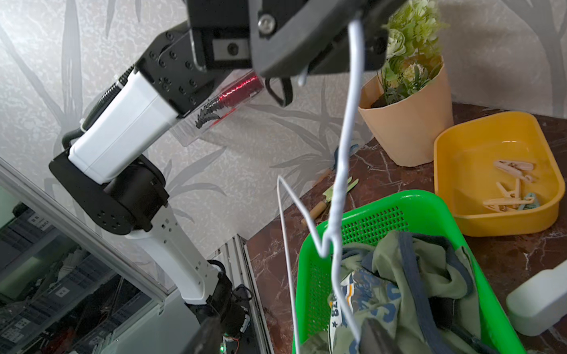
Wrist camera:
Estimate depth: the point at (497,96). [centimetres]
It's 63.3 cm away.
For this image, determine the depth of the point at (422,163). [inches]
The depth is 25.0 in.
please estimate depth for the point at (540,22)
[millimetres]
478 mm, roughly.
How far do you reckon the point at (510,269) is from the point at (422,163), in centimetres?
I'd say 29.0 cm.
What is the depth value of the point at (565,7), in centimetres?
About 43.6 cm.
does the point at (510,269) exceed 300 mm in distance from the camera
Yes
